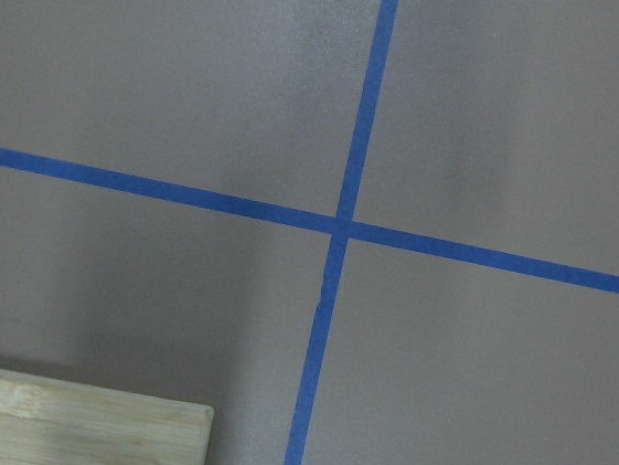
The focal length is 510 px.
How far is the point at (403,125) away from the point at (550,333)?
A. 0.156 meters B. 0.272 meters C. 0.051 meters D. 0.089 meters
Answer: A
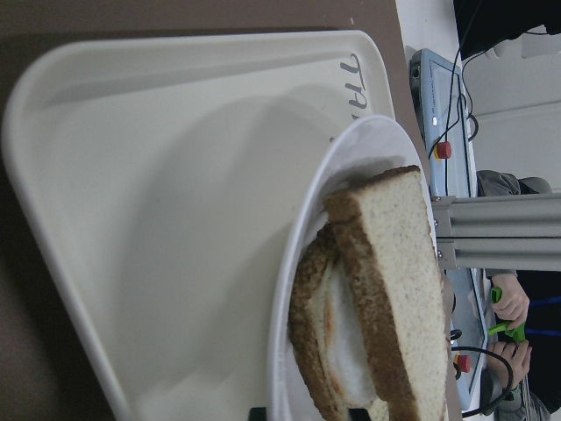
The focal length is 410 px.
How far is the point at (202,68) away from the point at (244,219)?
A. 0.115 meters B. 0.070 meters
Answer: B
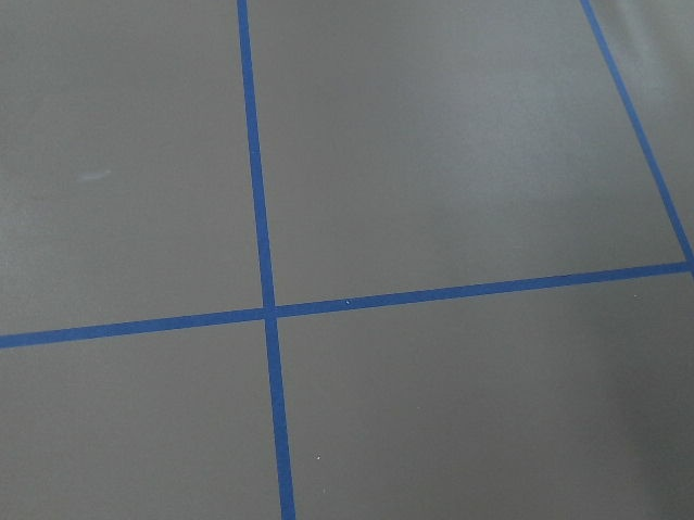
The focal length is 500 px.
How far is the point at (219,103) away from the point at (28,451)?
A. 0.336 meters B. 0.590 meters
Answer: A
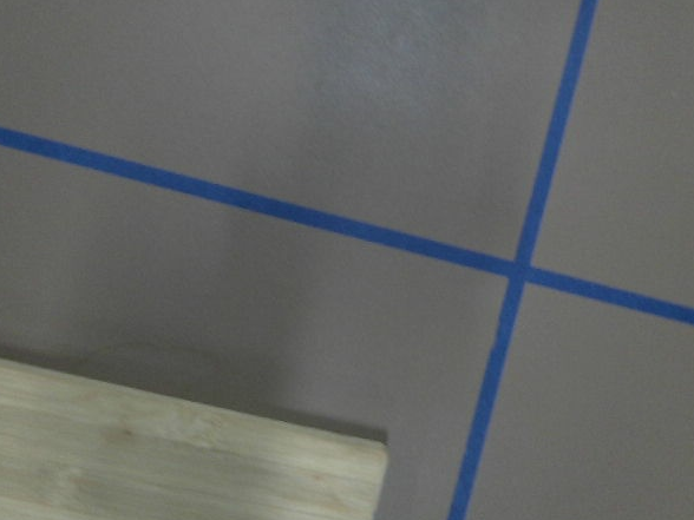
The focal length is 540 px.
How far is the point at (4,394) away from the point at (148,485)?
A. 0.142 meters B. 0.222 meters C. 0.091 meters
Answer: C
